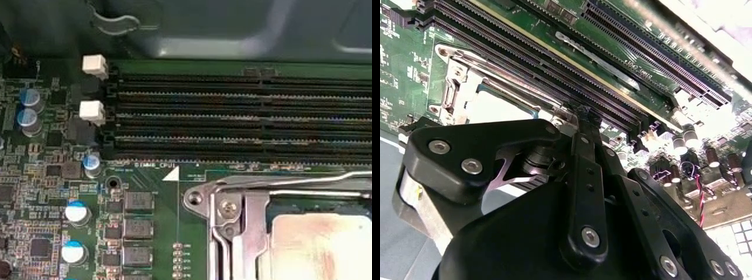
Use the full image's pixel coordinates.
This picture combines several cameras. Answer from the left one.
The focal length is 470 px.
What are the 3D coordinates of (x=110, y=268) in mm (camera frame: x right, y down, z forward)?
(-28, 48, 168)

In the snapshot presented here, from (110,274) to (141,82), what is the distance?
0.256 ft

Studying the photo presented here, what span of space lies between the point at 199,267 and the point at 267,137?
0.059m

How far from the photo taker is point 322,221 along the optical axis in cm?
17.2

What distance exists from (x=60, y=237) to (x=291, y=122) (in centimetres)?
10.2

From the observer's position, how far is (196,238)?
175 mm

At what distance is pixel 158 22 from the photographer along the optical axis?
7.49 inches

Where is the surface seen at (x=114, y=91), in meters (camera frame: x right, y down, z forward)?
(-0.028, -0.019, 0.185)

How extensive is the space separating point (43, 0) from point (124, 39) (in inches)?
1.46

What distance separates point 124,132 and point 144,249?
48mm

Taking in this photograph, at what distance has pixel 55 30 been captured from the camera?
7.38 inches

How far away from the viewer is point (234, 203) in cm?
17.5

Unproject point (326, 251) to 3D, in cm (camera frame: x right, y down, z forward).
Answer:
(5.1, 4.0, 16.8)

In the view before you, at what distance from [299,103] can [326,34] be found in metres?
0.029

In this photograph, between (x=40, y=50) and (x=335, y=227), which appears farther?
(x=40, y=50)

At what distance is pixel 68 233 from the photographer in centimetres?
17.3

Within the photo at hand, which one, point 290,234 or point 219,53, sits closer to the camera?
point 290,234

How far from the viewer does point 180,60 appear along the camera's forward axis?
205mm

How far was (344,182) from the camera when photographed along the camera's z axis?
0.607ft

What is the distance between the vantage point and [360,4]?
0.175 meters

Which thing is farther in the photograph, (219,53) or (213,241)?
(219,53)
